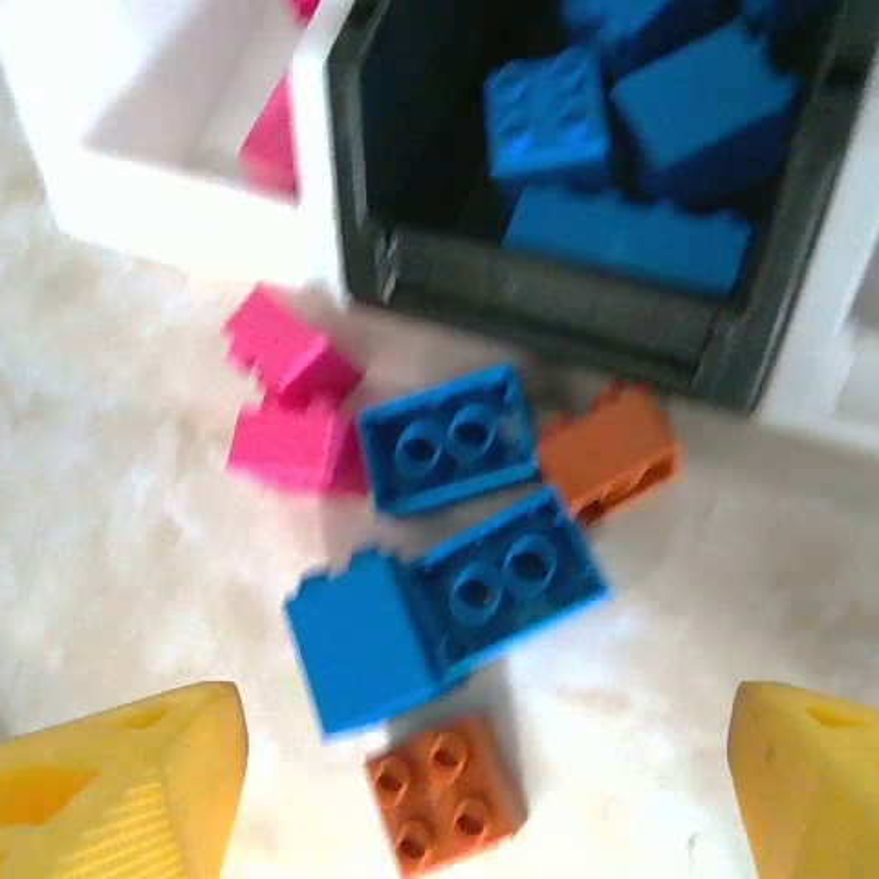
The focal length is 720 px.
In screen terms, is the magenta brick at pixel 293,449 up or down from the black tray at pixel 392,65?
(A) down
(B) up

(A) down

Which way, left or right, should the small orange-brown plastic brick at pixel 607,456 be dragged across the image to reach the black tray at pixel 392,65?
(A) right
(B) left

(B) left

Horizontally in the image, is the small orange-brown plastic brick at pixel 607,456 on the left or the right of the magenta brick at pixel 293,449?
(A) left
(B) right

(B) right

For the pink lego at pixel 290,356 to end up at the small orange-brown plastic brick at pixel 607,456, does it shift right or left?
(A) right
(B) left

(A) right

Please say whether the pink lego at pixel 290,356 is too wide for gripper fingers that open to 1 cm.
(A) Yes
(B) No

(A) Yes

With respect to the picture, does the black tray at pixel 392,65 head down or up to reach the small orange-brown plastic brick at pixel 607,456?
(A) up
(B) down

(B) down

